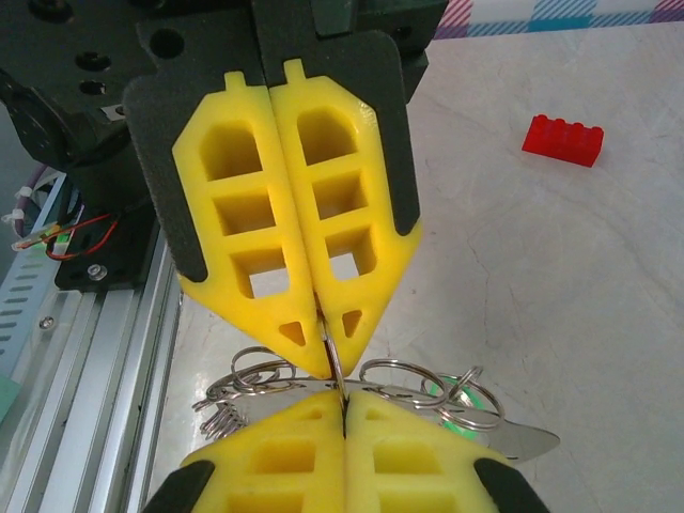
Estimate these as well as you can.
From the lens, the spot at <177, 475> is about 6 centimeters away.
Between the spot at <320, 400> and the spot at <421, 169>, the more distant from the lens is the spot at <421, 169>.
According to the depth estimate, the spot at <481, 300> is 31 centimeters from the camera.
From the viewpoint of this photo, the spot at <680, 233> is 33 centimeters away.
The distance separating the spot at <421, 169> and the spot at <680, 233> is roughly 21 centimeters.
